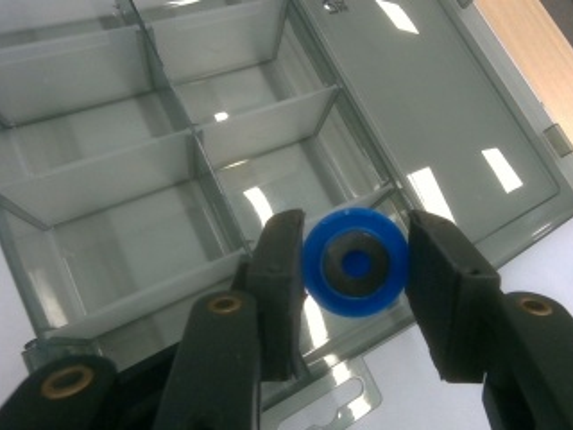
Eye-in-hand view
**Question:** Say the depth of the spot at pixel (427,86). (Unit: centimetres)
**Answer:** 22.3 cm

**Question:** Between the spot at pixel (133,253) and the spot at pixel (384,70), which is at greater depth?
**Answer:** the spot at pixel (384,70)

**Question:** Does the camera see the spot at pixel (126,33) from a shorter distance than the spot at pixel (452,364)?
**Answer:** no

